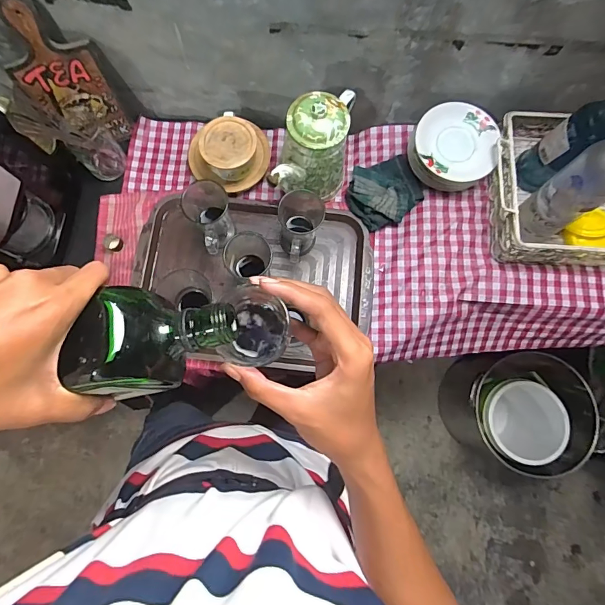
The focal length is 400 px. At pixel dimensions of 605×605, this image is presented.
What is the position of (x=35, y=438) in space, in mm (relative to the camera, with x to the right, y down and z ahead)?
(-899, 452, 1347)

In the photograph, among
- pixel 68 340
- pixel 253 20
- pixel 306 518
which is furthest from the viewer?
pixel 253 20

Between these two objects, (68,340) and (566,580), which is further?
(566,580)

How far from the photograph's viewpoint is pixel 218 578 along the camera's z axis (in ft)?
0.879

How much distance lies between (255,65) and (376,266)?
419mm

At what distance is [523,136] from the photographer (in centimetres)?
78.0

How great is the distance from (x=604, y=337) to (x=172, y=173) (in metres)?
0.899

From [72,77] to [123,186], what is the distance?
20.5cm

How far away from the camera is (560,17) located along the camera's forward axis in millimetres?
551

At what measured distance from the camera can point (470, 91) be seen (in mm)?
702

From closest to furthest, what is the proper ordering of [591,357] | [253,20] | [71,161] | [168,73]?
[253,20] → [168,73] → [71,161] → [591,357]

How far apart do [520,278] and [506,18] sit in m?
0.412

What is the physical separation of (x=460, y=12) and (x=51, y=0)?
59.4cm

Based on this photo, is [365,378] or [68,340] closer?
[68,340]

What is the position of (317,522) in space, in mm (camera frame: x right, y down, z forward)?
(11, 188, 365)

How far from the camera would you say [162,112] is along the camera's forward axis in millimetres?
806

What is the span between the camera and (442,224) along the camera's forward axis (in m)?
0.752

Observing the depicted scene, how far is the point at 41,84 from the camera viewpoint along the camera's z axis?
0.639 m

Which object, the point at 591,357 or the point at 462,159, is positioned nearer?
the point at 462,159

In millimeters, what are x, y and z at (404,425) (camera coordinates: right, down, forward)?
(348, 416, 1450)

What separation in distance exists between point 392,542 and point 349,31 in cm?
64.9

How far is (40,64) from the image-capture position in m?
0.613

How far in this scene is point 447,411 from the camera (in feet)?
4.724
